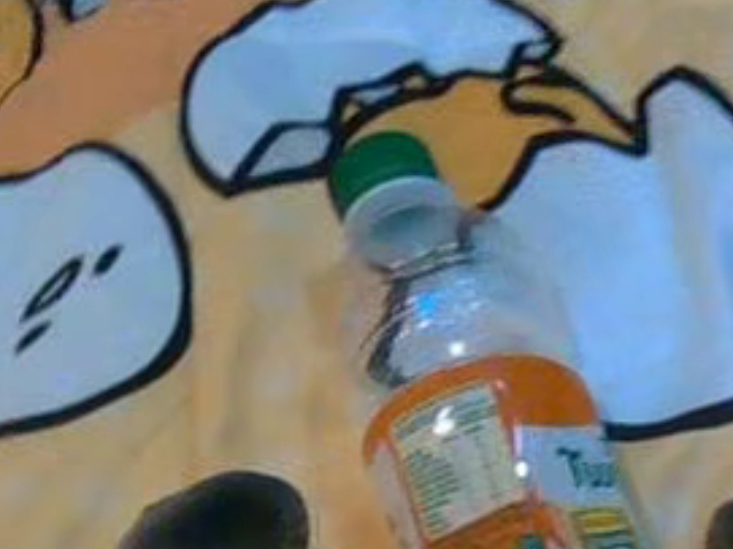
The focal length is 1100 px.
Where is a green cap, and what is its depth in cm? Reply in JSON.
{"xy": [382, 158], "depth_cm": 29.8}
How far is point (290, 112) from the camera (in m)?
0.370
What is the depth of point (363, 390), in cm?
28.4
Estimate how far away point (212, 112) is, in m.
0.380
